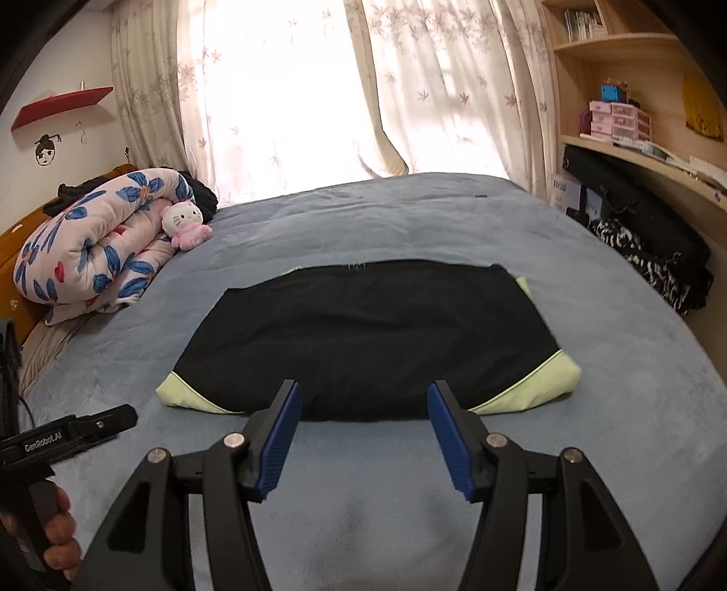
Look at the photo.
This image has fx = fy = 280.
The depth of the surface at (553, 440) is 0.220 metres.
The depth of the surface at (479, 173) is 1.181 metres.
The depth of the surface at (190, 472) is 0.061 metres.
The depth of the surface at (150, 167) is 1.110 metres.
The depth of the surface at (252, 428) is 0.083 metres.
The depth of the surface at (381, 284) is 0.458 metres.
